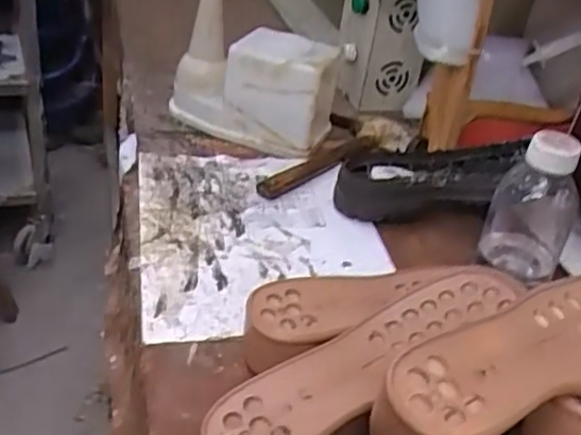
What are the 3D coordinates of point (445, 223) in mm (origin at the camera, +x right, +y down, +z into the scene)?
(161, 6, 721)

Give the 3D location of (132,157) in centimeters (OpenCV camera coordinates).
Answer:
(-18.6, -7.1, 81.1)

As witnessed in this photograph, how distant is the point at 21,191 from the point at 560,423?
4.958ft

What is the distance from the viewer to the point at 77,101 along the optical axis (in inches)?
90.72

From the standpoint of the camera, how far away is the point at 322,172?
81.0cm

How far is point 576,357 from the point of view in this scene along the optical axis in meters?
0.43

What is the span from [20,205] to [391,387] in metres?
1.50

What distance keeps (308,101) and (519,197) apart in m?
0.30

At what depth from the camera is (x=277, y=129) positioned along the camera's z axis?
0.85 metres

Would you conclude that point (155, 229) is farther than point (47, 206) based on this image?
No

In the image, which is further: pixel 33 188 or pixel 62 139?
pixel 62 139

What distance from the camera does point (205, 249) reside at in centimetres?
65.7

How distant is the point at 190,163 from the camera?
788mm

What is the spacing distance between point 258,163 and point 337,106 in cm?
25.6

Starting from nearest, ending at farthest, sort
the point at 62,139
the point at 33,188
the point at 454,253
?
the point at 454,253 → the point at 33,188 → the point at 62,139

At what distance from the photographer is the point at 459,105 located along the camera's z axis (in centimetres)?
79.0

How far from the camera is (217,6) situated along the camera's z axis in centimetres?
85.8

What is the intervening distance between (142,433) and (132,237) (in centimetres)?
22.3

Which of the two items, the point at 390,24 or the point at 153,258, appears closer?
the point at 153,258

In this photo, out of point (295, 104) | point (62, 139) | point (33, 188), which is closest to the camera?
point (295, 104)

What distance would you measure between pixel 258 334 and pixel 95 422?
0.95m

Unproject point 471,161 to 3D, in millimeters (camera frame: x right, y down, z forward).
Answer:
(206, -64, 793)

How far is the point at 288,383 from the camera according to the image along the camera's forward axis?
450 mm
